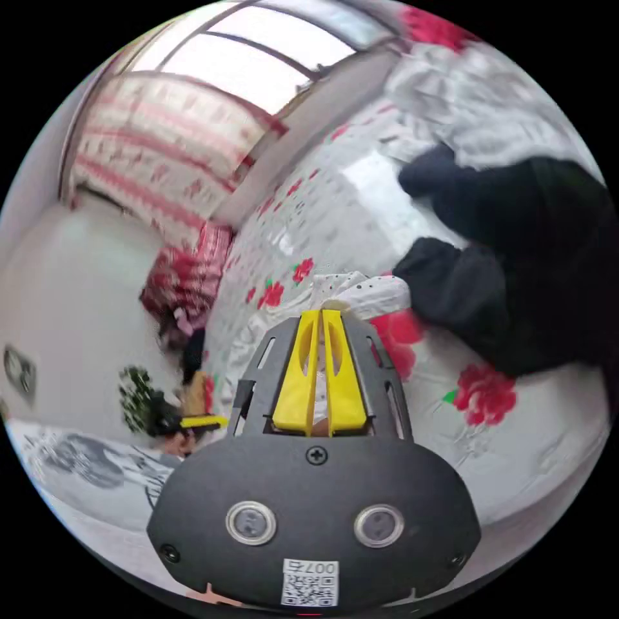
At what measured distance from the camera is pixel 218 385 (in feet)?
1.88

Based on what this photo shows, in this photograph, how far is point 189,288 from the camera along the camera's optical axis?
3.395ft

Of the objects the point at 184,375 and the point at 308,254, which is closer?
the point at 308,254

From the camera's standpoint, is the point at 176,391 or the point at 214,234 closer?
the point at 176,391

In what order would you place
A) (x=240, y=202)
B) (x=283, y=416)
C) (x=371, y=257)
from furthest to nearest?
(x=240, y=202) > (x=371, y=257) > (x=283, y=416)

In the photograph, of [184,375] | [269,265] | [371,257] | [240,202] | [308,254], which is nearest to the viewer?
[371,257]

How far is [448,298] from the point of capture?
6.16 inches

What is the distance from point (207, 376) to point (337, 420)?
0.81 m

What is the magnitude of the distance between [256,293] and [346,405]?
605mm

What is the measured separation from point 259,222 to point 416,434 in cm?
123.3

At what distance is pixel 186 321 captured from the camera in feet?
3.33

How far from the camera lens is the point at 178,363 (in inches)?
46.39

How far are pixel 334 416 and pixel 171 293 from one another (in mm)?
1286

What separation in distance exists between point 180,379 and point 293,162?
182.8 cm

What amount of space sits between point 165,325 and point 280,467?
138.5 centimetres

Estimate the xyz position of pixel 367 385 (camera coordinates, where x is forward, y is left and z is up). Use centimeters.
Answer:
(6.9, -2.4, -2.8)

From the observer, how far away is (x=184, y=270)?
1059 millimetres

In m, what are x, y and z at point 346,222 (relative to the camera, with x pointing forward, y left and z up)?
(0.399, -0.087, 0.227)

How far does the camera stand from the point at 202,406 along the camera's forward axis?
1.973 ft

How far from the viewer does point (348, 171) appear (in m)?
0.50

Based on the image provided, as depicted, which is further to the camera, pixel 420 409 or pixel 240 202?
pixel 240 202

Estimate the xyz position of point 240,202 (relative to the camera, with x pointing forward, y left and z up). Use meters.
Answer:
(1.279, 0.584, 0.961)

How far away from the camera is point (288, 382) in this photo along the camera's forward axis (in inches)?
2.91
